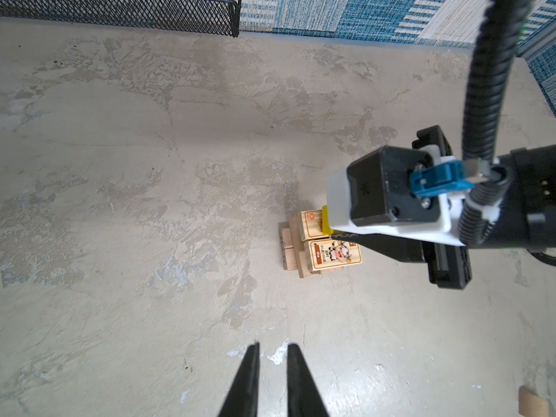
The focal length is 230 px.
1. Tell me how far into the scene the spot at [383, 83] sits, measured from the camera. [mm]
447 millimetres
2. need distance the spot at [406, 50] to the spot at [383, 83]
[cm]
12.4 centimetres
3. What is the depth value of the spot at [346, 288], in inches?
12.7 inches
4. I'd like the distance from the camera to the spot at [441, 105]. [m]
0.471 metres
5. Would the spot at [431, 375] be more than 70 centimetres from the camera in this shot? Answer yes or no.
no
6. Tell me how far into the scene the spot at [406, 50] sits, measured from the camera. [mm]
492 millimetres
